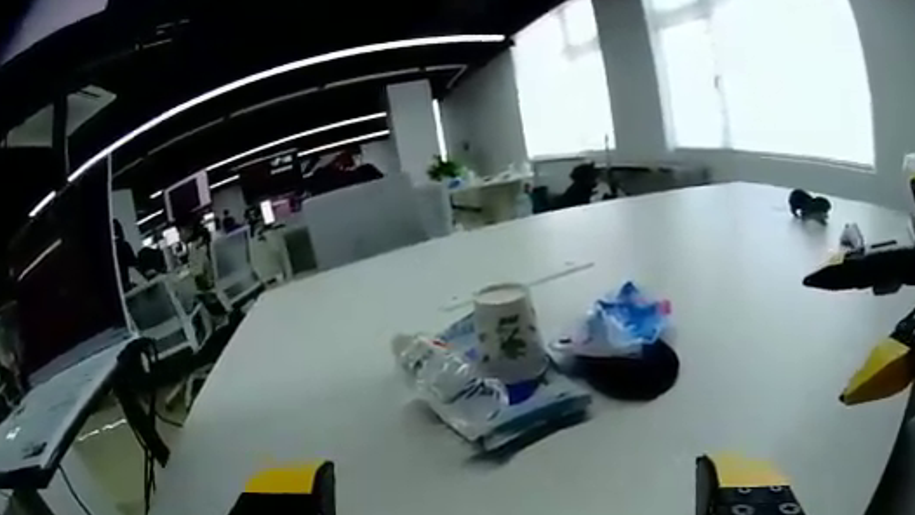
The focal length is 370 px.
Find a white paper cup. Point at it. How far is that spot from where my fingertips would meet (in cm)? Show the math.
Where the fingertips would meet: pixel (496, 450), depth: about 12.4 cm
White paper cup: pixel (512, 348), depth: about 33.5 cm
Ahead = object depth - fingertip depth = 33.5 - 12.4 = 21.1 cm
Right of the fingertips: about 1.1 cm
Down from the fingertips: about -1.4 cm
Distance = sqrt(ahead^2 + right^2 + down^2) = sqrt(21.1^2 + 1.1^2 + (-1.4)^2) = 21.2 cm
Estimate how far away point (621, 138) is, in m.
2.926
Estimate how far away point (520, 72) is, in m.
3.952
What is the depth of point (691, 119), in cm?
227.5
